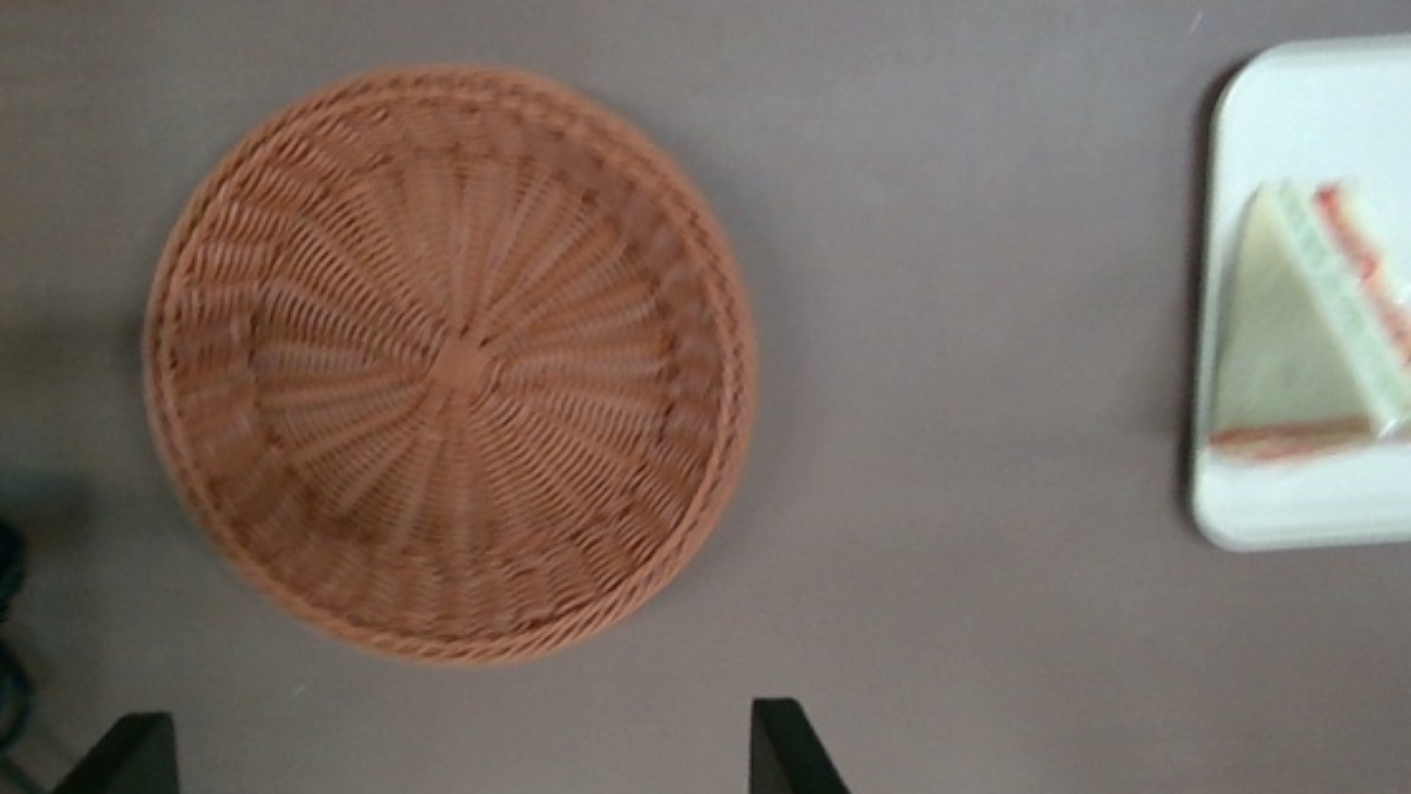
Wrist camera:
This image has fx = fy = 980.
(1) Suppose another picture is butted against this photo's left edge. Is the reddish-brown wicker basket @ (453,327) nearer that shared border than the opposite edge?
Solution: Yes.
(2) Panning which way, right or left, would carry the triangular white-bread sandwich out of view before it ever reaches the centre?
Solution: Left.
